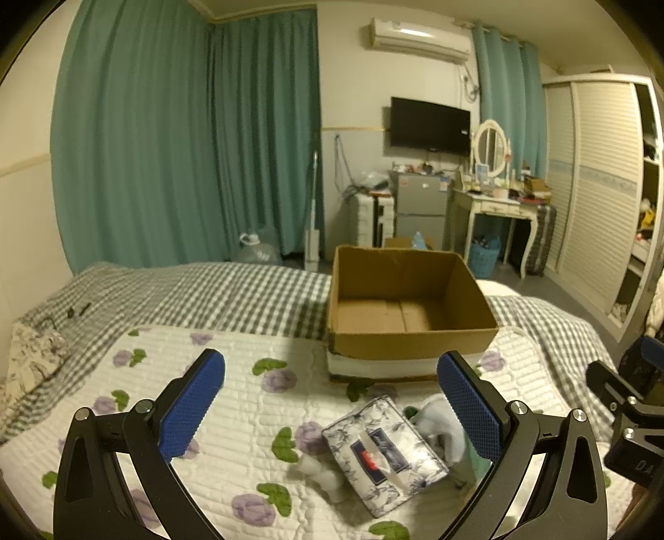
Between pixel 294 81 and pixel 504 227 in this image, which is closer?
pixel 294 81

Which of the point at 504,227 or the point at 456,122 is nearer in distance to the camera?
the point at 456,122

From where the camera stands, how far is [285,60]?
5.050 ft

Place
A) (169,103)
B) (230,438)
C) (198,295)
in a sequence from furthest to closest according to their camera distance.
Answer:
(169,103) > (198,295) > (230,438)

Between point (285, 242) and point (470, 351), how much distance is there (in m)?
2.085

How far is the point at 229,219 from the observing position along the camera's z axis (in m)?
2.082

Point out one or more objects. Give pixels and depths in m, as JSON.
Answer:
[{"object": "quilt", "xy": [249, 398], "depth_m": 0.293}]

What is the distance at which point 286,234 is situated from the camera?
221.3 cm

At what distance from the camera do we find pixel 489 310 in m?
0.291

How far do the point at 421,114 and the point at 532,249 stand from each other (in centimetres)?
154.1

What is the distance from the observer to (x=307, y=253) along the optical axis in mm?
2138

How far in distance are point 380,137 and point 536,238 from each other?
5.420ft

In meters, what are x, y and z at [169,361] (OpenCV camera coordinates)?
(-0.245, 0.125, 0.320)

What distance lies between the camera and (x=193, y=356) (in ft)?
1.104

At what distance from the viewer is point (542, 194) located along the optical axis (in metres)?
1.562

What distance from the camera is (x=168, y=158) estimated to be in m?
1.202

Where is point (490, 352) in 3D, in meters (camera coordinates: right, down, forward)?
(0.263, 0.120, 0.346)

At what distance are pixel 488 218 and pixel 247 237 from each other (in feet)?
6.675
